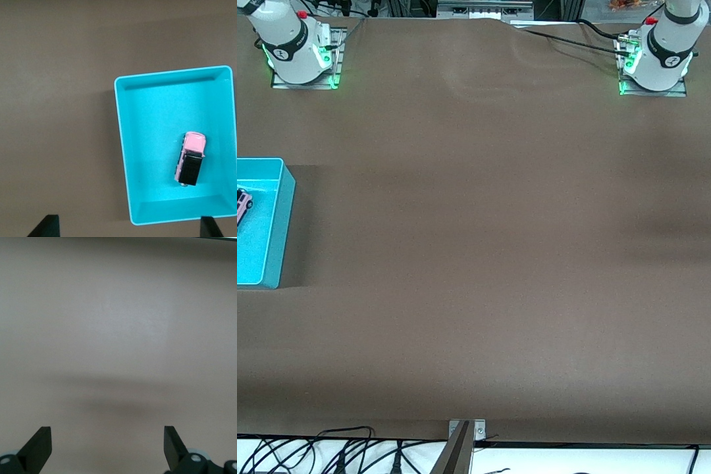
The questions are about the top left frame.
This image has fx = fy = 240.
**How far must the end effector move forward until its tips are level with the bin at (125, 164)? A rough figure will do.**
approximately 0.35 metres

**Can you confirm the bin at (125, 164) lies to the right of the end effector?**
no

